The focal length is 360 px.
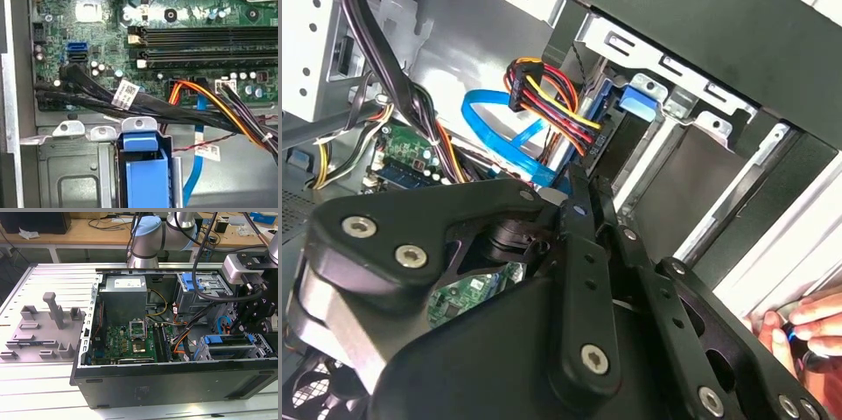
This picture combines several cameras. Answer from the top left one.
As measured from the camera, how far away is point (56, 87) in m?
0.304

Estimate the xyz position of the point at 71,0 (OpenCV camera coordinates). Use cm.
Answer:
(-5.8, -8.9, 31.9)

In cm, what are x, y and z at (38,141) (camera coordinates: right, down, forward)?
(-4.9, 1.9, 17.4)

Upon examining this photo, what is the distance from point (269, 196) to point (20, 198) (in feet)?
0.855

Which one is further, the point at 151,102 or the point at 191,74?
the point at 191,74

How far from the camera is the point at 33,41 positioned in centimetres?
30.6

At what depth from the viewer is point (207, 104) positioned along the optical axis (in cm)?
28.9

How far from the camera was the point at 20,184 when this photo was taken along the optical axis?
0.527 ft

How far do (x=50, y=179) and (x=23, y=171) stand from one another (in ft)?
0.225

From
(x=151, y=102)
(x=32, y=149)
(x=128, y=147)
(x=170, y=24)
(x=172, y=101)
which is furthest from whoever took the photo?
(x=170, y=24)

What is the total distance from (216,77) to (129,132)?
164mm

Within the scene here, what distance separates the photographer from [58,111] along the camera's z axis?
1.049 ft

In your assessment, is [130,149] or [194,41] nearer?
[130,149]

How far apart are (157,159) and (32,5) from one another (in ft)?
0.667

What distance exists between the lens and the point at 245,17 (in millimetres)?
330

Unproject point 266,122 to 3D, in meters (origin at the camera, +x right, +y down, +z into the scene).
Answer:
(0.121, 0.017, 0.335)

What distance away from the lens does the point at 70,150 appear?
1.061ft

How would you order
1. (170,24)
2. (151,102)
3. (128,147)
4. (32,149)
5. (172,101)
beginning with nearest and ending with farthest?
1. (128,147)
2. (151,102)
3. (172,101)
4. (32,149)
5. (170,24)

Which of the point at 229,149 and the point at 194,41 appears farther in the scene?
the point at 229,149

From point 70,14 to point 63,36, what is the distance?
0.020 m

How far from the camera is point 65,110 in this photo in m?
0.318

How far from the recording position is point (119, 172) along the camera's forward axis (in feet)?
0.579
